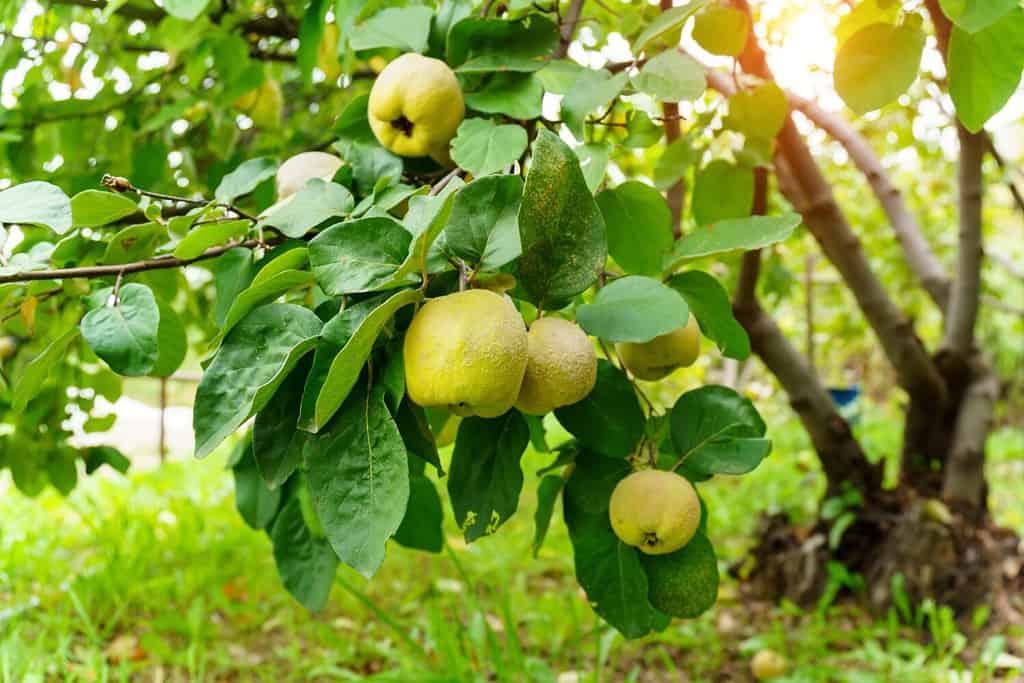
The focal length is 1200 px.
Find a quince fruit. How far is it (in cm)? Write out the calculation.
Location: (466, 353)
Edges: (435, 406), (499, 294)
Apparent size = √((499 - 435)² + (406 - 294)²) = 129 px
Actual size ≈ 7.6 cm
Depth = focal length · actual size / apparent size = 1200 · 7.6 / 129 = 70.7 cm
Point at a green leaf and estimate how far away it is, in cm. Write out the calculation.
Location: (359, 478)
Edges: (359, 386), (359, 572)
Apparent size = 572 - 386 = 186 px
Actual size ≈ 11.1 cm
Depth = focal length · actual size / apparent size = 1200 · 11.1 / 186 = 71.6 cm
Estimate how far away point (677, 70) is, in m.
0.939
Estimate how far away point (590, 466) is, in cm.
95.9
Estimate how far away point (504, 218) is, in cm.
76.2
